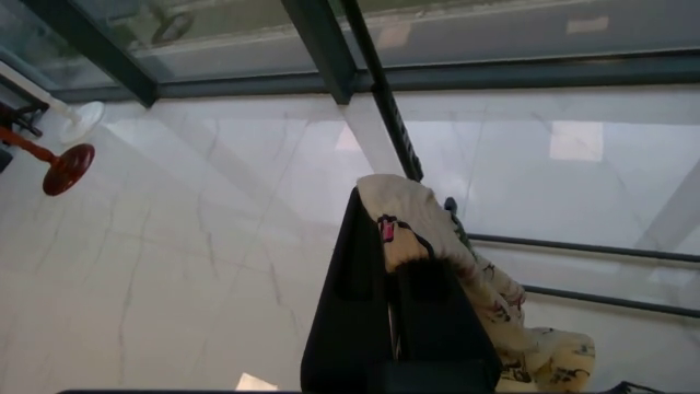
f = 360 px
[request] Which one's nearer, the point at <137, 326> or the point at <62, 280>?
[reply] The point at <137, 326>.
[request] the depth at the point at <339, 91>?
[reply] Somewhere near 5.1 ft.
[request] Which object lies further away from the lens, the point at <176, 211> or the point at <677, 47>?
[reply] Probably the point at <176, 211>.
